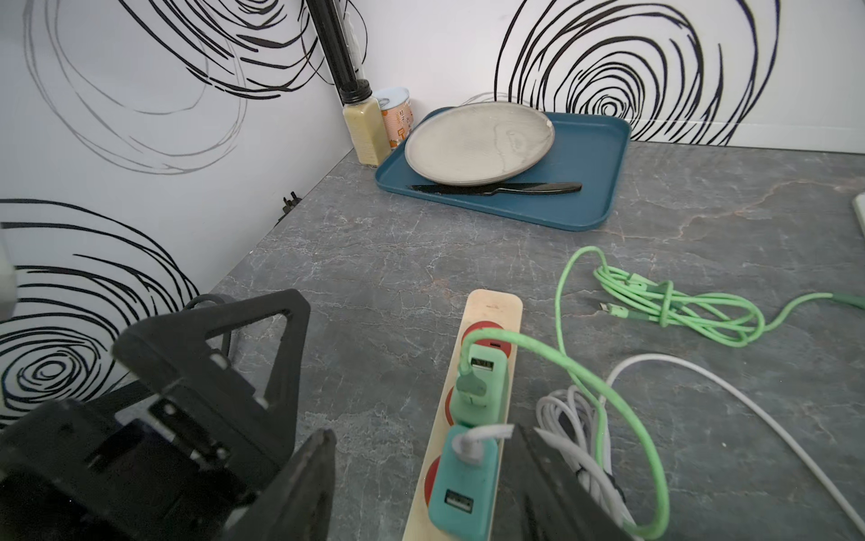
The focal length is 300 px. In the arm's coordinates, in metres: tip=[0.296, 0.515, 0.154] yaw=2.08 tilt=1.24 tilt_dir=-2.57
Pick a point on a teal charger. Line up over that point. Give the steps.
Teal charger: pixel (462, 486)
Going straight down, the gripper lands at: (448, 483)
Offset right in the image ≈ 0.005 m
Offset up in the image ≈ -0.001 m
Image right, in the arm's axes = (cos(yaw), sin(yaw)) = (cos(2.08), sin(2.08)) = (-0.487, 0.873)
Image up, in the arm's axes = (-sin(yaw), cos(yaw)) = (-0.873, -0.487)
Move = offset right · image right + offset up · image up = 0.005 · (-0.487, 0.873) + (-0.001) · (-0.873, -0.487) = (-0.002, 0.005) m
New position = tip + move = (0.296, 0.515) + (-0.002, 0.005) = (0.294, 0.520) m
Length of the move = √((-0.002)² + 0.005²) = 0.005 m
Already lined up (within 0.02 m)? 0.005 < 0.02, so yes
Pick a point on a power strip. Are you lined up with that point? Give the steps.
Power strip: pixel (493, 313)
Going straight down, the gripper lands at: (448, 483)
Offset right in the image ≈ 0.035 m
Offset up in the image ≈ 0.117 m
Image right, in the arm's axes = (cos(yaw), sin(yaw)) = (cos(2.08), sin(2.08)) = (-0.487, 0.873)
Image up, in the arm's axes = (-sin(yaw), cos(yaw)) = (-0.873, -0.487)
Move = offset right · image right + offset up · image up = 0.035 · (-0.487, 0.873) + 0.117 · (-0.873, -0.487) = (-0.119, -0.026) m
New position = tip + move = (0.296, 0.515) + (-0.119, -0.026) = (0.177, 0.489) m
Length of the move = √((-0.119)² + (-0.026)²) = 0.122 m
Lined up (within 0.02 m)? 0.122 ≥ 0.02, so no
